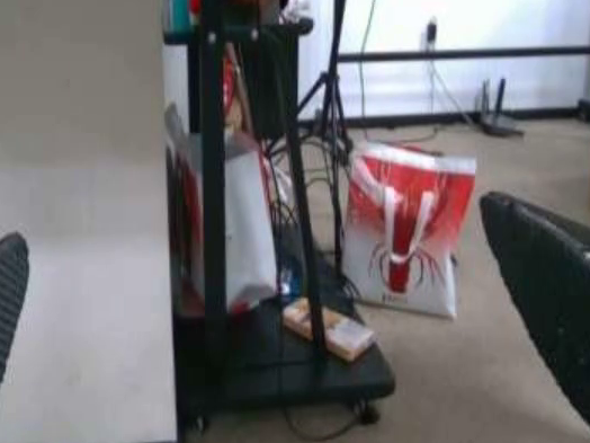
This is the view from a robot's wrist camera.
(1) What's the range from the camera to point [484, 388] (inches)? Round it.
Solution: I'd say 49 inches.
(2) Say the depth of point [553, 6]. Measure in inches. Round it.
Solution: Maybe 129 inches.
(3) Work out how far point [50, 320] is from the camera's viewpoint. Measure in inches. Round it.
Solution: Point [50, 320] sits about 33 inches away.
